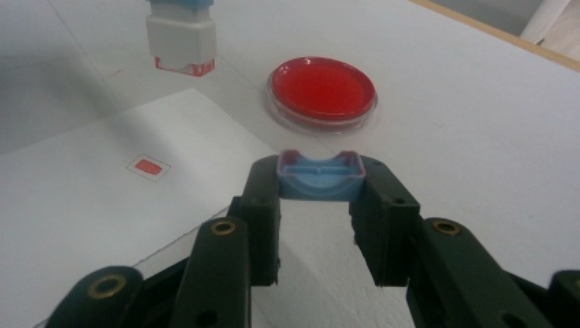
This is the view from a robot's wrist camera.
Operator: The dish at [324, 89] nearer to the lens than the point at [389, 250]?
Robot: Nope
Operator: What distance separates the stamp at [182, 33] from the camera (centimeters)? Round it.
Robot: Roughly 13 centimeters
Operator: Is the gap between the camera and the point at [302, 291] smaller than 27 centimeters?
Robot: Yep
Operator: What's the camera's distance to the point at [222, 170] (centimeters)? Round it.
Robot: Roughly 17 centimeters
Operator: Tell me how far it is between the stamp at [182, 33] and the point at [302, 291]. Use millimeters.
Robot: Roughly 126 millimeters
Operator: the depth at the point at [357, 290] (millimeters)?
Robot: Roughly 132 millimeters
